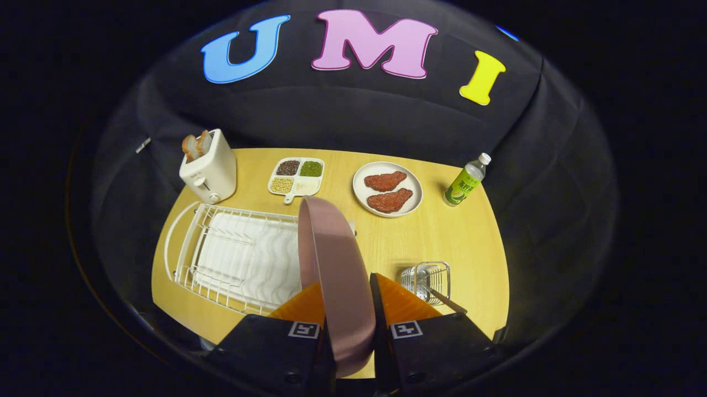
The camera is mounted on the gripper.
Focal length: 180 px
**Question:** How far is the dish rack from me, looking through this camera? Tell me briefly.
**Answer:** Roughly 33.8 cm from the viewpoint.

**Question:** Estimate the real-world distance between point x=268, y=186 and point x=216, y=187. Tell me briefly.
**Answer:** Roughly 15.7 cm in a straight line.

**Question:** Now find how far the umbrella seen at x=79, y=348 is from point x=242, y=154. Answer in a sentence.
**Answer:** I don't see the umbrella anywhere in the frame.

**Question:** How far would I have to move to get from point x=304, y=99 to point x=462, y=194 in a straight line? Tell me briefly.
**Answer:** About 58.1 cm.

